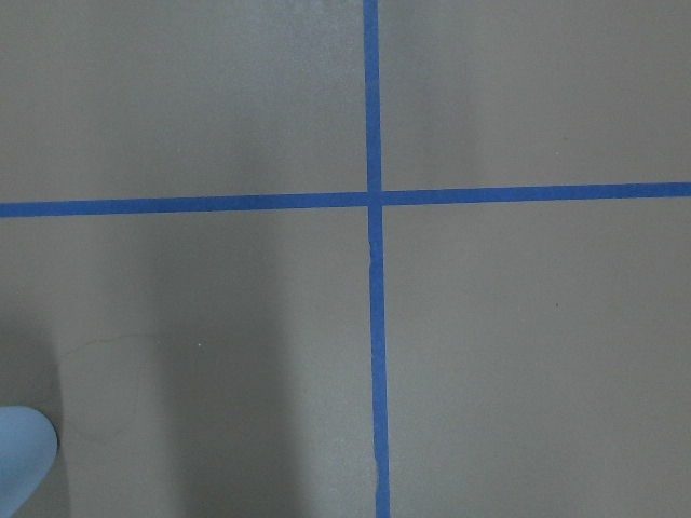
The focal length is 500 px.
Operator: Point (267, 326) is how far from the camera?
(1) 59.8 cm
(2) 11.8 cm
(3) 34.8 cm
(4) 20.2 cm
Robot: (3)
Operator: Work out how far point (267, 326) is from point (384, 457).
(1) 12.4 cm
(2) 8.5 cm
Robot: (1)
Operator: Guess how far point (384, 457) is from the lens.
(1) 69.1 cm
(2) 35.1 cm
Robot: (2)
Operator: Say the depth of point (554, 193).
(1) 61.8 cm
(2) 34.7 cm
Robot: (2)
